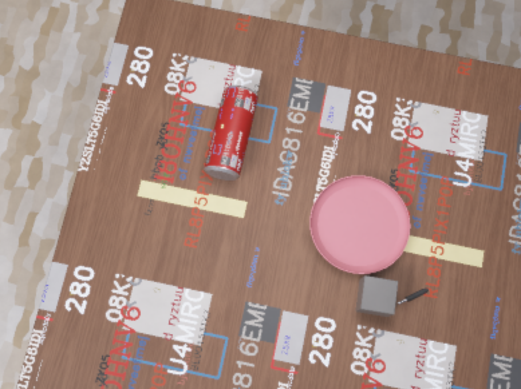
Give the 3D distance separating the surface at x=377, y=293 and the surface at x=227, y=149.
29.2 centimetres

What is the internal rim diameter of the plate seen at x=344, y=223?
14.3 centimetres

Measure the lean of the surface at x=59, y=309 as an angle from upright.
90 deg

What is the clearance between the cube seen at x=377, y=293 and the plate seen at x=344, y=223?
0.6 centimetres

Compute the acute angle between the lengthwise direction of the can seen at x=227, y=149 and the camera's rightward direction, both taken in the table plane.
78 deg

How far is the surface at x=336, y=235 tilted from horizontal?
0 deg

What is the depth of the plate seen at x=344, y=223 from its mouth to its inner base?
1.3 centimetres

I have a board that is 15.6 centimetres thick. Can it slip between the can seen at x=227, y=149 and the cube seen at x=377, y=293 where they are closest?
yes

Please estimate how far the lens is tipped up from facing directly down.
14 deg

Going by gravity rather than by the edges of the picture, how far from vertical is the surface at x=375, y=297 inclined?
90 deg

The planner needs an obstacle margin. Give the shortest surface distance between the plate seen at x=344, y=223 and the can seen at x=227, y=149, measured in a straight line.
11.5 centimetres

